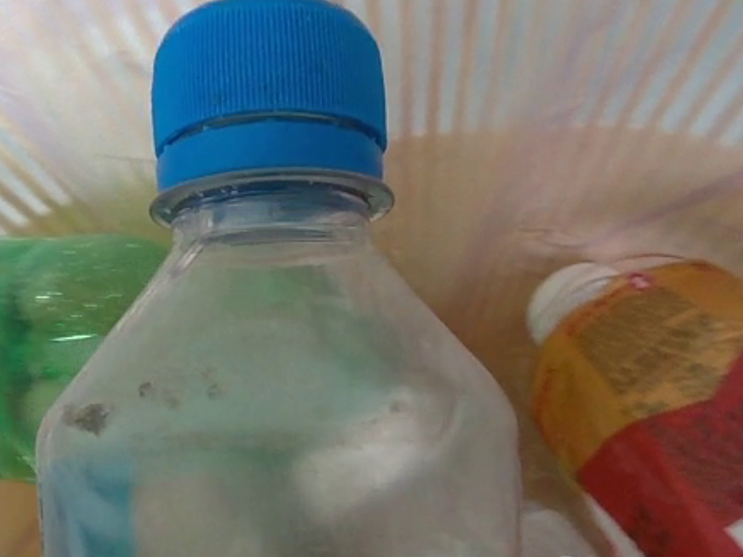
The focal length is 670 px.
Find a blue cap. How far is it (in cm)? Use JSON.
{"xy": [271, 84], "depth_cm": 6.8}
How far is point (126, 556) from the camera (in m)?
0.060
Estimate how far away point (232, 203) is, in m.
0.072
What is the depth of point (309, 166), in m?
0.069
